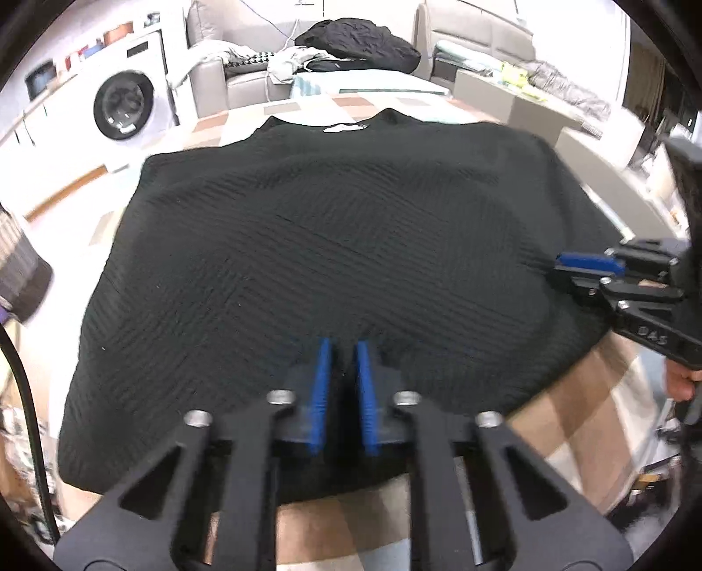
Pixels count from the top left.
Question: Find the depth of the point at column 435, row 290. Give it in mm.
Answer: 152 mm

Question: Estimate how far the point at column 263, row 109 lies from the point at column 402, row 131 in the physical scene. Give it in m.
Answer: 0.286 m

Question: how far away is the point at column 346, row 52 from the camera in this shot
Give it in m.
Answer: 1.272 m

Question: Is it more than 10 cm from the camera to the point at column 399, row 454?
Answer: no

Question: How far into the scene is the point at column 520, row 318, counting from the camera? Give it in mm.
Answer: 140 mm

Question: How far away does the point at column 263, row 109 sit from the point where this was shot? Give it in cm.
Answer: 42.5 cm

